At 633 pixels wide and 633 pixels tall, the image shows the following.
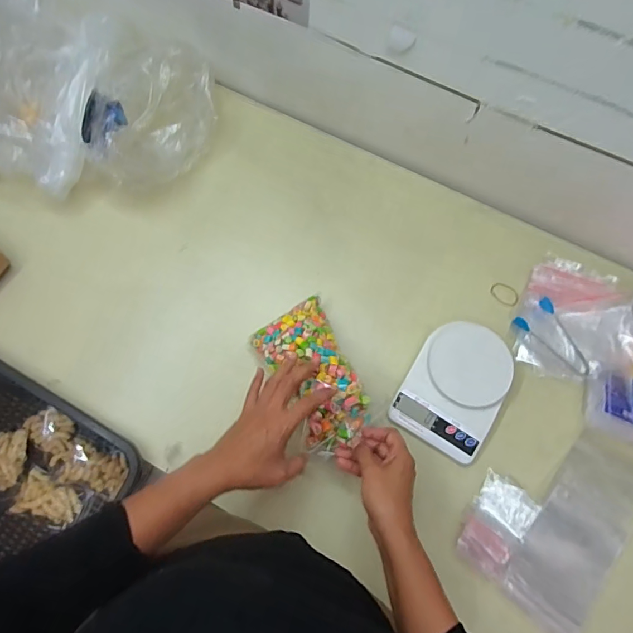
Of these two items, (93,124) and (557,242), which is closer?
(93,124)

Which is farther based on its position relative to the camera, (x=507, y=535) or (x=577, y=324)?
(x=577, y=324)

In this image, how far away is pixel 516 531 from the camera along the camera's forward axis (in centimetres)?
58.4

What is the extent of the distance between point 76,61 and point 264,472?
0.722 metres

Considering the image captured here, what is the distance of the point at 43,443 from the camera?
34.27 inches

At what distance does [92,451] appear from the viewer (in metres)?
0.870

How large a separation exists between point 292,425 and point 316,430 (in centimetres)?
7.8

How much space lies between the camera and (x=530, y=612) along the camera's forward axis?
579 mm

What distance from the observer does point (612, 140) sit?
53.6cm

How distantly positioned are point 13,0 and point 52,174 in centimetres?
27.0

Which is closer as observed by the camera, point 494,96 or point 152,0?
point 494,96

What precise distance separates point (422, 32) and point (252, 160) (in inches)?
13.62

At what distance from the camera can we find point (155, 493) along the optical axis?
446 millimetres

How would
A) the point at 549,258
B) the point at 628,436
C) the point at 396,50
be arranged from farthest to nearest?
the point at 549,258, the point at 628,436, the point at 396,50

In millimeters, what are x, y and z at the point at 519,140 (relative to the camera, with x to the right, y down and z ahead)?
(275, -243, 605)

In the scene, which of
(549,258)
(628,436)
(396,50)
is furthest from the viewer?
(549,258)

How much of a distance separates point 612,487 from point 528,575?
0.539 ft

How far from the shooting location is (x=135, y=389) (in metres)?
0.668

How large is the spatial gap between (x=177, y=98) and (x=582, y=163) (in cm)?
61.7

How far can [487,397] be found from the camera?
2.077 ft

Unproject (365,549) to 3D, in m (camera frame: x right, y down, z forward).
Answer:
(0.060, 0.293, 0.590)

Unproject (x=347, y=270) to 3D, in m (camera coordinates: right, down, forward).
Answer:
(0.049, -0.079, 0.728)

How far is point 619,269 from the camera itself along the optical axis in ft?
2.220
